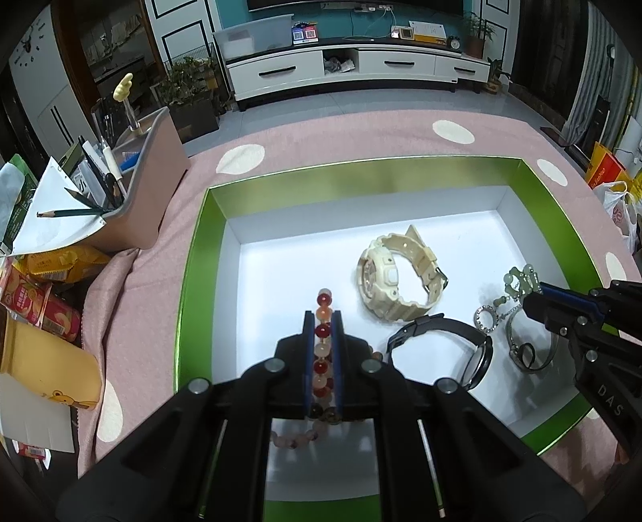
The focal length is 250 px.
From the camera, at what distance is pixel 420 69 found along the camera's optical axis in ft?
4.29

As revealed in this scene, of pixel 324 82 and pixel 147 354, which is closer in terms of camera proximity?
pixel 147 354

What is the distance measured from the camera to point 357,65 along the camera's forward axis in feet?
4.27

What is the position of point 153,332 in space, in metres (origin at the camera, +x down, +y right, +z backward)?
(0.072, -0.154, -0.181)

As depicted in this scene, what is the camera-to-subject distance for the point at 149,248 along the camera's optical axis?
23.7 centimetres

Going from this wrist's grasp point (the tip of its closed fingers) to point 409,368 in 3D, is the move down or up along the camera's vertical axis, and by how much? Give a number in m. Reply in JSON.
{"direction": "down", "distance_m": 0.044}

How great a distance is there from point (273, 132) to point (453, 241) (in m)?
0.29

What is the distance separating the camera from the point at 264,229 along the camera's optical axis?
8.19 inches

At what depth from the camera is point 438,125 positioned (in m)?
0.33

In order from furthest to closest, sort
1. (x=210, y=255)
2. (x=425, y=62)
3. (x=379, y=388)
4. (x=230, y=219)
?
(x=425, y=62) → (x=230, y=219) → (x=210, y=255) → (x=379, y=388)

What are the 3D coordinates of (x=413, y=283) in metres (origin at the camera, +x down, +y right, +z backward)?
(0.023, 0.074, -0.185)

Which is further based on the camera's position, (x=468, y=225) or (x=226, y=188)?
(x=468, y=225)

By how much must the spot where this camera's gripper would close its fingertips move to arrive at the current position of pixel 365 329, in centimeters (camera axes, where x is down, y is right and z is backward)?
(1.9, 3.3, -4.0)

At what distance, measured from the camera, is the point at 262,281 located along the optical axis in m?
0.20

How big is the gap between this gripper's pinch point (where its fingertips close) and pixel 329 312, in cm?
0.7

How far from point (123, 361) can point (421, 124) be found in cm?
49.5

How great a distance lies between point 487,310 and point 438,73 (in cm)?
198.5

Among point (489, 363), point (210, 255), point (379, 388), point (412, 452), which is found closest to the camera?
point (412, 452)

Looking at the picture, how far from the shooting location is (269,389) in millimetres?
71

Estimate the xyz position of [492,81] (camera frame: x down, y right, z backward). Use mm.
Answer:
(-1620, 1602, -1439)

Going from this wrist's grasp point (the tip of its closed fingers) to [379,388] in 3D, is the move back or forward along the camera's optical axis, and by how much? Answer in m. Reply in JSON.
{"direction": "back", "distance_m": 0.062}

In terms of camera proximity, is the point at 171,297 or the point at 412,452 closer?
the point at 412,452

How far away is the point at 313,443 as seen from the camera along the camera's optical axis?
12.7cm

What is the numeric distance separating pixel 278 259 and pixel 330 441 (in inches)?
5.90

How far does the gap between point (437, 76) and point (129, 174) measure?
2.03 meters

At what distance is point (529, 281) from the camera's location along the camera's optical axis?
0.398 feet

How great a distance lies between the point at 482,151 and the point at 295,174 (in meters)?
0.30
